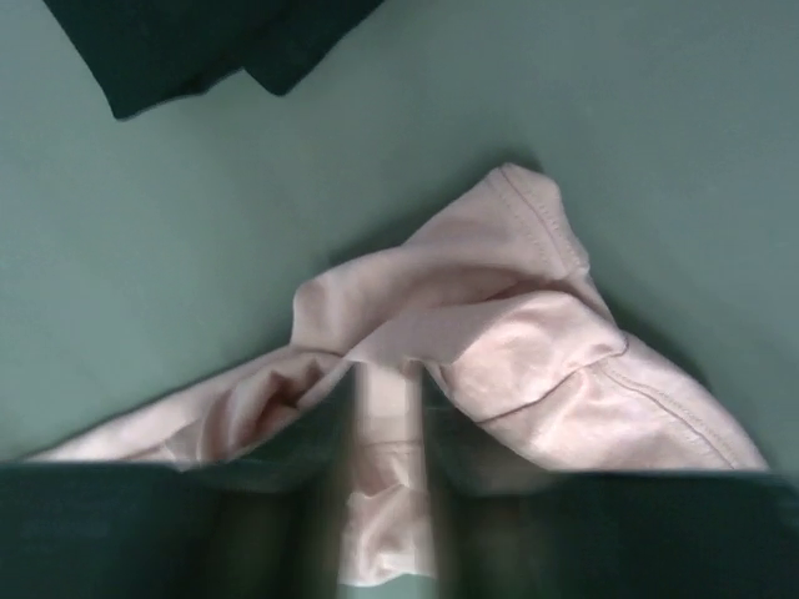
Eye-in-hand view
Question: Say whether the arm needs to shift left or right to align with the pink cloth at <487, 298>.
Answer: Right.

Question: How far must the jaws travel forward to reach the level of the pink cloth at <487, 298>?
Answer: 2.9 cm.

